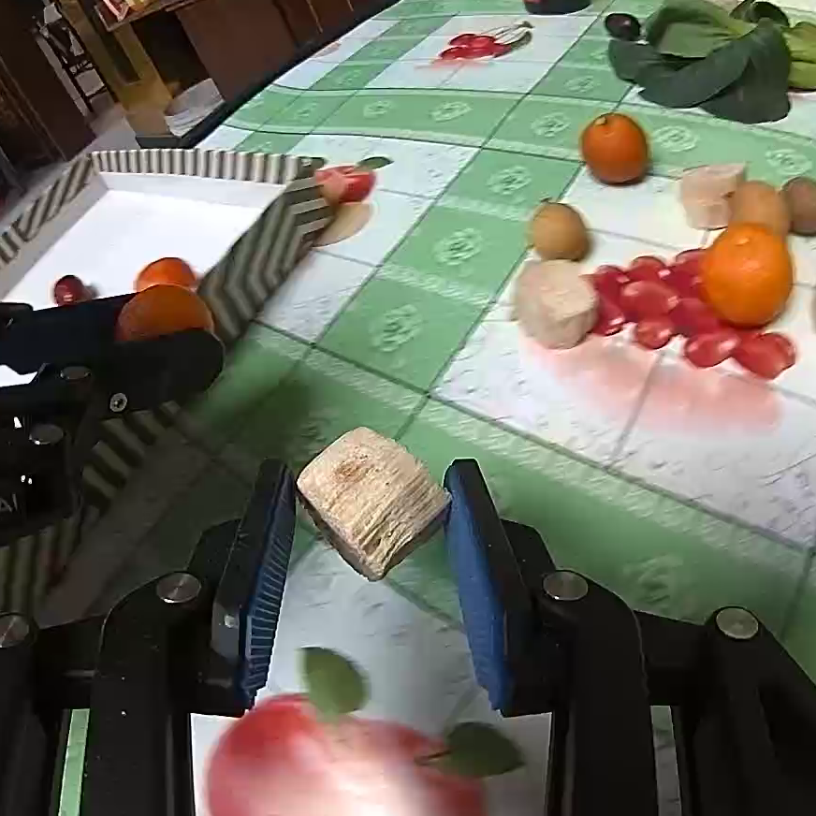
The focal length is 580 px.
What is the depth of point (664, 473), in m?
0.148
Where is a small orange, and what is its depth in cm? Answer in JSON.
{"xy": [158, 311], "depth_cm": 16.7}
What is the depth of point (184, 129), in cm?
189.9
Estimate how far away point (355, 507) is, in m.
0.111
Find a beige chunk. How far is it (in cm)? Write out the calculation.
Position in the image: (366, 492)
Edges: (324, 449), (415, 545)
Apparent span = sqrt((415 - 324)^2 + (545 - 449)^2) = 132 px
Actual span: about 2.7 cm
Distance = focal length * actual span / apparent span = 580 * 2.7 / 132 = 11.9 cm
